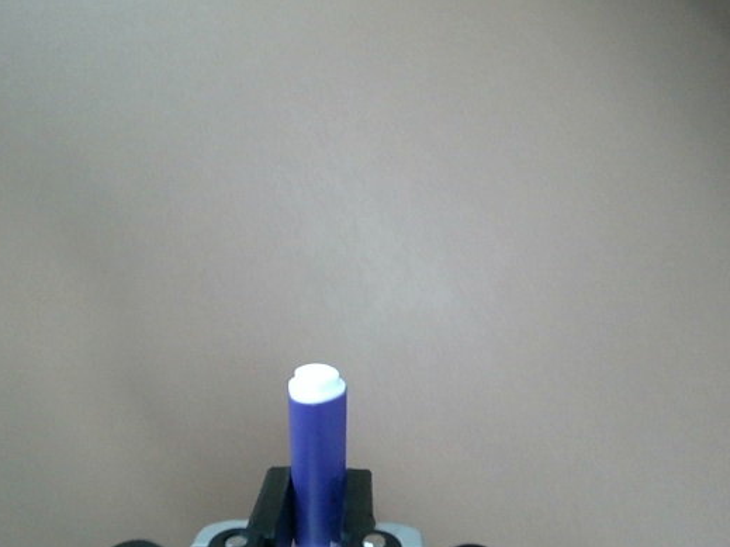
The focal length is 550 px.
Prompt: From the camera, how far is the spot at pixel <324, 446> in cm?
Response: 14.0 cm.

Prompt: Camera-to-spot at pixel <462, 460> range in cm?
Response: 32.3 cm.

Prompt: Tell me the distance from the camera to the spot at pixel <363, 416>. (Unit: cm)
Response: 32.6 cm.

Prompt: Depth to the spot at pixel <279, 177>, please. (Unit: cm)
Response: 34.9 cm.

